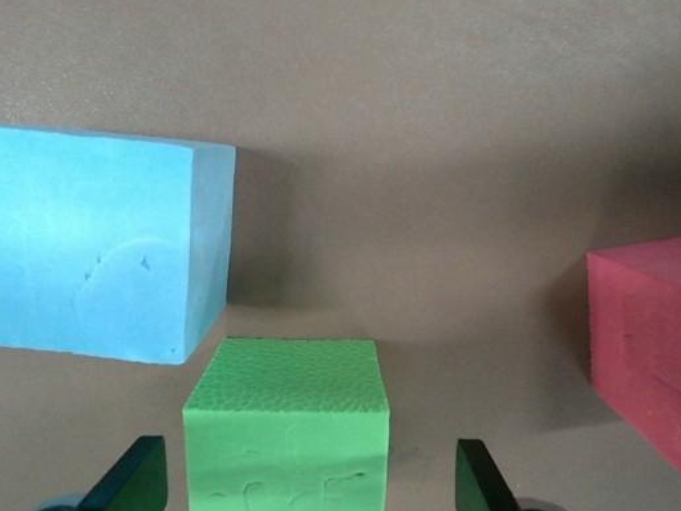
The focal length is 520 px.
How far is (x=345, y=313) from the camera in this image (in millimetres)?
202

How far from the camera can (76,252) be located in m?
0.14

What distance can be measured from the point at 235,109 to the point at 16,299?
0.09m

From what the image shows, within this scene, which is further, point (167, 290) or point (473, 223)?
point (473, 223)

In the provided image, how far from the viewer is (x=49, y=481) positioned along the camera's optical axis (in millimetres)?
216

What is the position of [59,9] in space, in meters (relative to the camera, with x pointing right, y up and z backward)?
(-0.096, 0.084, -0.179)

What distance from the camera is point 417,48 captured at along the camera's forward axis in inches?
7.17

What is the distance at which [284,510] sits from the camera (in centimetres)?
15.3

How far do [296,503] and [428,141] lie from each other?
130 millimetres

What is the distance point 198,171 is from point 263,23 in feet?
0.23

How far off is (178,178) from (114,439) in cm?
13.6

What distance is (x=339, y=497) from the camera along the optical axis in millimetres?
153

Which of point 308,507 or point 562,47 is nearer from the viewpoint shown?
point 308,507

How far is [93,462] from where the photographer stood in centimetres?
21.4

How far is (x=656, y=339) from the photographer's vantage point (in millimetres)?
158

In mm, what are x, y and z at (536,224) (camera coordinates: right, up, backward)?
(74, 11, -195)

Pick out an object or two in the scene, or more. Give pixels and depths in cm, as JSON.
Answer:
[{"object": "green cube", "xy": [288, 455], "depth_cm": 15.0}]

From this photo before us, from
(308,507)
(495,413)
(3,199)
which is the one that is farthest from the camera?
(495,413)
